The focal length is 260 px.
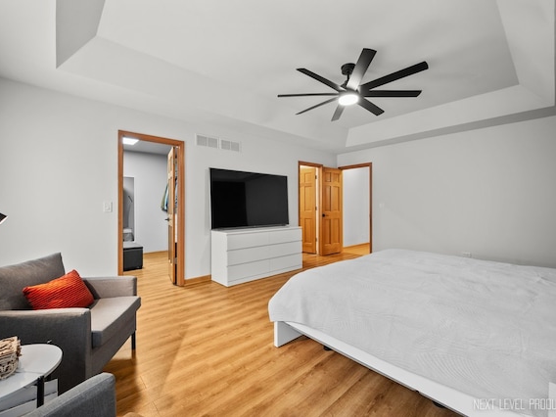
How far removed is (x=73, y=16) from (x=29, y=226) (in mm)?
2106

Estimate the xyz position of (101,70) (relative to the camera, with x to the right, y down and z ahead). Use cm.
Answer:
(-180, -140, 262)

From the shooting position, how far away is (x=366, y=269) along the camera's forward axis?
7.60ft

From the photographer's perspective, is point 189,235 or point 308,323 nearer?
point 308,323

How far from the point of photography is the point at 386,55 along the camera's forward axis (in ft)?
9.22

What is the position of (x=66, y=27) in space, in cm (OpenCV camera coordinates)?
(-182, -155, 220)

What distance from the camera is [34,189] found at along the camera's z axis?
2747 mm

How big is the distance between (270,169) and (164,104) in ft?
7.30

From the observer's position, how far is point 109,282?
7.03 ft

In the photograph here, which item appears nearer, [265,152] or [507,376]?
[507,376]

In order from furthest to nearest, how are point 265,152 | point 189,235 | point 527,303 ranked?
1. point 265,152
2. point 189,235
3. point 527,303

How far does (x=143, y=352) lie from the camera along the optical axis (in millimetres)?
2109

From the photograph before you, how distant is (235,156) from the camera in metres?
4.45

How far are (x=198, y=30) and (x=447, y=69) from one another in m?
2.88

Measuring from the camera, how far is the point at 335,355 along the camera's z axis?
6.88 ft

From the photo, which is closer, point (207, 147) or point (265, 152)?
point (207, 147)

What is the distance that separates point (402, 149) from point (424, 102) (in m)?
1.22

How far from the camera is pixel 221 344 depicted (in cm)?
224

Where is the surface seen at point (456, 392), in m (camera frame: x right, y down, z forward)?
(0.88, 0.91, 1.29)

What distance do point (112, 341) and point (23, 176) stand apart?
2.20 m

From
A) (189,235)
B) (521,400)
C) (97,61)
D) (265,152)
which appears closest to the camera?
(521,400)

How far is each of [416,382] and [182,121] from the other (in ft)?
13.1

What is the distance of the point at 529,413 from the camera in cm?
107
